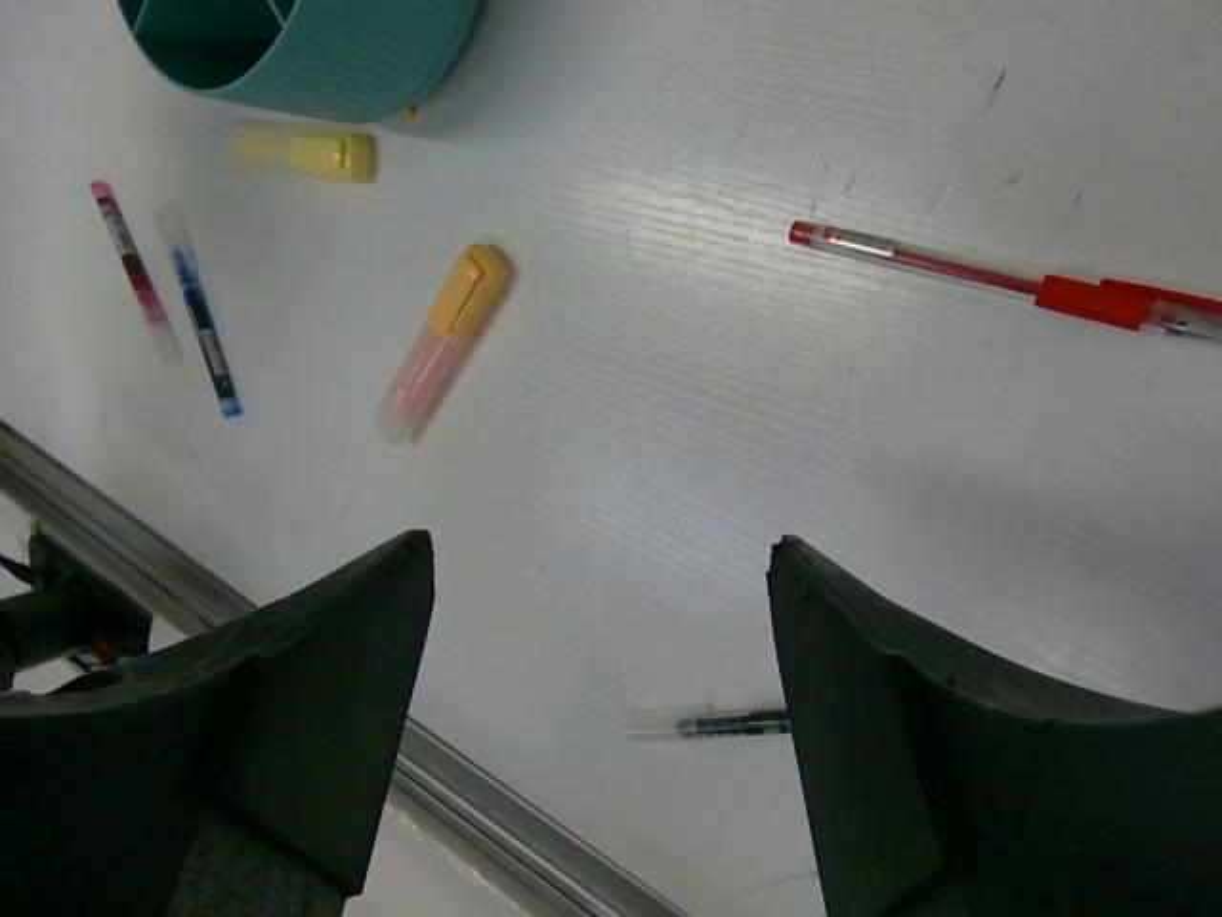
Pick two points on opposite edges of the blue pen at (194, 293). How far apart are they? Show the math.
True size ~ 14.6 cm
Edge pixels: (165, 207), (235, 415)
Apparent size = sqrt((235 - 165)**2 + (415 - 207)**2) = 219 px
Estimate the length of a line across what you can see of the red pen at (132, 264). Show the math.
True size ~ 13.9 cm
Edge pixels: (98, 183), (174, 362)
Apparent size = sqrt((174 - 98)**2 + (362 - 183)**2) = 194 px
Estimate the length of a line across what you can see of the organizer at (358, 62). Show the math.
True size ~ 12.2 cm
Edge pixels: (151, 61), (453, 61)
Apparent size = 453 - 151 = 302 px
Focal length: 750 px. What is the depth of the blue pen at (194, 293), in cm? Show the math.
Depth = focal length * true size / apparent size = 750 * 14.6 / 219 = 50.0 cm
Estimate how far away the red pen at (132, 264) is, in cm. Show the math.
Depth = focal length * true size / apparent size = 750 * 13.9 / 194 = 53.7 cm
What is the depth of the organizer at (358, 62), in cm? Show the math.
Depth = focal length * true size / apparent size = 750 * 12.2 / 302 = 30.3 cm
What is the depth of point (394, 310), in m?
0.390
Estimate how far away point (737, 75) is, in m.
0.274
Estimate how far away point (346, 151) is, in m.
0.372
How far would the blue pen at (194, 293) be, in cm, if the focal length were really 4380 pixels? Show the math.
Depth = focal length * true size / apparent size = 4380 * 14.6 / 219 = 292.0 cm
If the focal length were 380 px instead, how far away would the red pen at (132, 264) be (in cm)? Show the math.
Depth = focal length * true size / apparent size = 380 * 13.9 / 194 = 27.2 cm
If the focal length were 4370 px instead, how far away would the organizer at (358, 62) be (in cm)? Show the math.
Depth = focal length * true size / apparent size = 4370 * 12.2 / 302 = 176.5 cm
